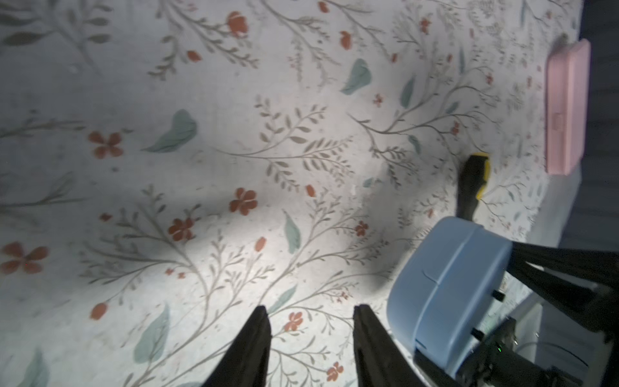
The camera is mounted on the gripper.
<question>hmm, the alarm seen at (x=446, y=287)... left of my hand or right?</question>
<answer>right</answer>
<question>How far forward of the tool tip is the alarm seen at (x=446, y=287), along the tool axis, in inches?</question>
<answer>~1.0 inches</answer>
